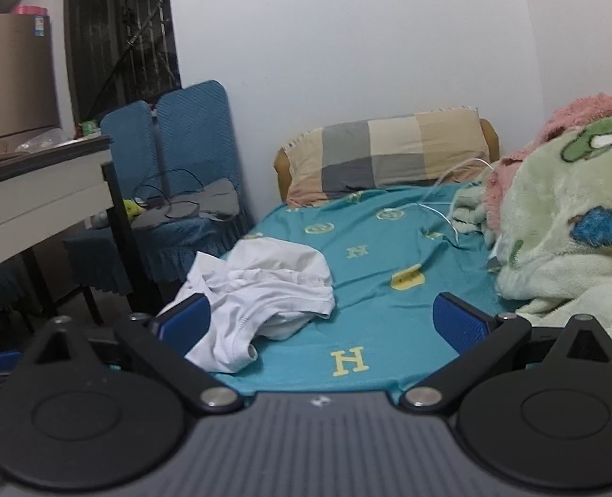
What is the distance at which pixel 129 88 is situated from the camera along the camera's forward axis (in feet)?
5.249

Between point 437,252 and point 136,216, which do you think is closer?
point 437,252

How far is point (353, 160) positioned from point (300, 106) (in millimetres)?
406

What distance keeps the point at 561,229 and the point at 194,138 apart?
1.457 metres

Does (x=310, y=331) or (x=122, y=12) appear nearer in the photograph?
(x=310, y=331)

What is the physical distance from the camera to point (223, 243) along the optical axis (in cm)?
125.4

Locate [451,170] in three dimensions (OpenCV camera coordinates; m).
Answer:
(0.460, -0.242, 1.022)

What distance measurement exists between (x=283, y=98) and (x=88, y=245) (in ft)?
3.304

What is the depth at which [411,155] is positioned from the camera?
1.061 m

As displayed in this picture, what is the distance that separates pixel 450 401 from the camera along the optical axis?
5.7cm

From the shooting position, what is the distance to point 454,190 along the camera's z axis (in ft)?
3.077

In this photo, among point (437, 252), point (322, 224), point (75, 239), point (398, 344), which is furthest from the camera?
point (75, 239)

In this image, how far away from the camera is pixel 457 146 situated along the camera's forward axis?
3.422 ft

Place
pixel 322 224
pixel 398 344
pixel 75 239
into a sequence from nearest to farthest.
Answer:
pixel 398 344
pixel 322 224
pixel 75 239

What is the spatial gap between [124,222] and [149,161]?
2.070 feet

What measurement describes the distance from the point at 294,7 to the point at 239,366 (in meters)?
1.351

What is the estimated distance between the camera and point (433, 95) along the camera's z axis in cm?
118.9

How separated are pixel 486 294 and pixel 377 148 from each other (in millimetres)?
718

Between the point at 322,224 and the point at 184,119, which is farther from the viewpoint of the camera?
the point at 184,119

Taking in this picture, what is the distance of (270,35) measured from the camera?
1251 mm

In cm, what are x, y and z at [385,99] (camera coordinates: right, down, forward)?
(30.5, -57.1, 124.2)

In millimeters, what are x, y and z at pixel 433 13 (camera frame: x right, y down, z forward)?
(490, -897, 1062)

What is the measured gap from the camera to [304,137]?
1249mm
